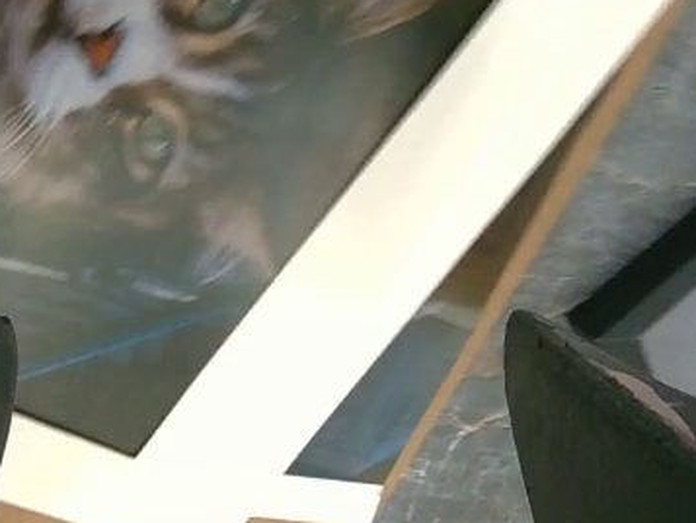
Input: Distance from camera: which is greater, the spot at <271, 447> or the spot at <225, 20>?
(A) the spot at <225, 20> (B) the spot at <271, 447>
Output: (B) the spot at <271, 447>
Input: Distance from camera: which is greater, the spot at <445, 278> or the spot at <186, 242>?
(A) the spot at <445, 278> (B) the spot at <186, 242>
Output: (A) the spot at <445, 278>
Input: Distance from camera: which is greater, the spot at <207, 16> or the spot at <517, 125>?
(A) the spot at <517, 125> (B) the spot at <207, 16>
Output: (A) the spot at <517, 125>
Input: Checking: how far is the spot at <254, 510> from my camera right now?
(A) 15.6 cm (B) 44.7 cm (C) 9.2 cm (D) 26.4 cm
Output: (D) 26.4 cm
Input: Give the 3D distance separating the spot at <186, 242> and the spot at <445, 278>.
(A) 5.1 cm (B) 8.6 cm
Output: (B) 8.6 cm
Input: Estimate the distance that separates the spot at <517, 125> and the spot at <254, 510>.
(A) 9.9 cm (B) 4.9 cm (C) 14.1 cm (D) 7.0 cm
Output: (C) 14.1 cm
